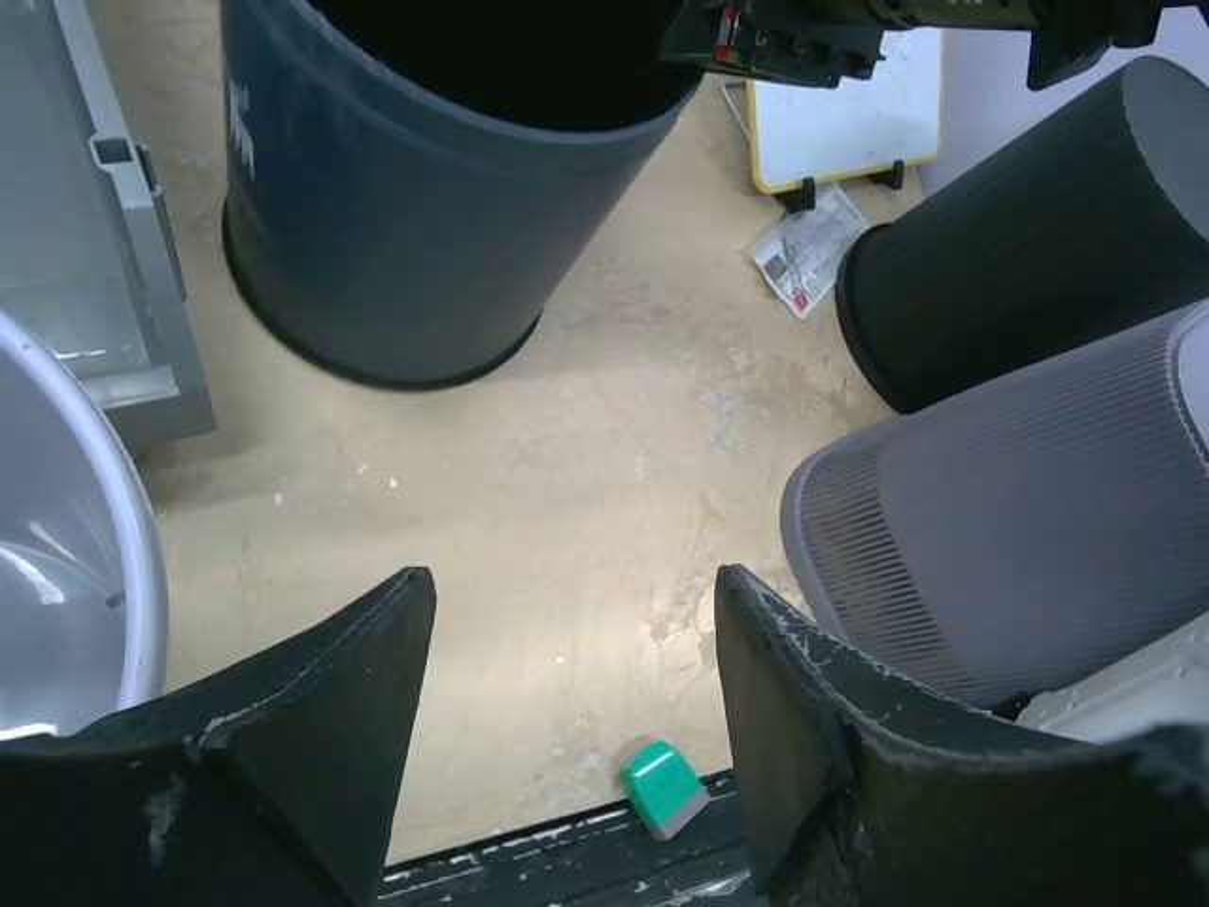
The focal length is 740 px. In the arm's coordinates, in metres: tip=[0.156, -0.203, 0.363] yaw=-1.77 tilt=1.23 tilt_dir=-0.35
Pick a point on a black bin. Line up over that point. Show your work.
Black bin: pixel (429, 155)
Spot straight below the gripper: (369, 692)
Error right in the image ~ -0.024 m, ignoring height (the point only appears right of the landing spot because of the viewpoint)
Error up in the image ~ 0.206 m
Image right, in the arm's axes = (cos(yaw), sin(yaw)) = (cos(-1.77), sin(-1.77)) = (-0.198, -0.980)
Image up, in the arm's axes = (-sin(yaw), cos(yaw)) = (0.980, -0.198)
Move = error right * image right + error up * image up = -0.024 * (-0.198, -0.980) + 0.206 * (0.980, -0.198) = (0.207, -0.017) m
Target = tip + move = (0.156, -0.203) + (0.207, -0.017) = (0.363, -0.220) m
Distance to move = sqrt(0.207**2 + (-0.017)**2) = 0.208 m
Lined up already (within 0.02 m)? 0.208 >= 0.02, so no
